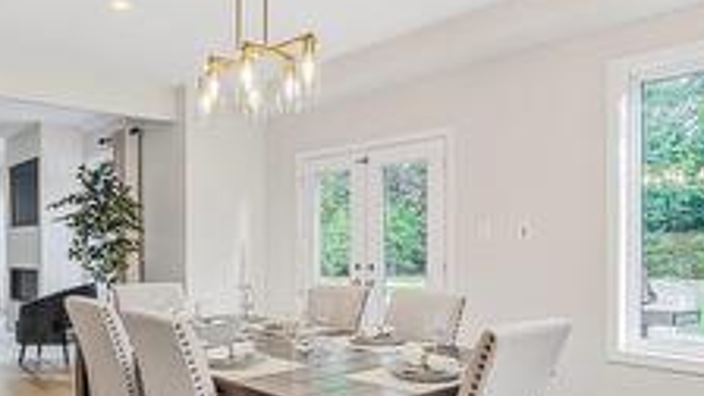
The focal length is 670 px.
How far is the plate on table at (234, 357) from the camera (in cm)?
257.6
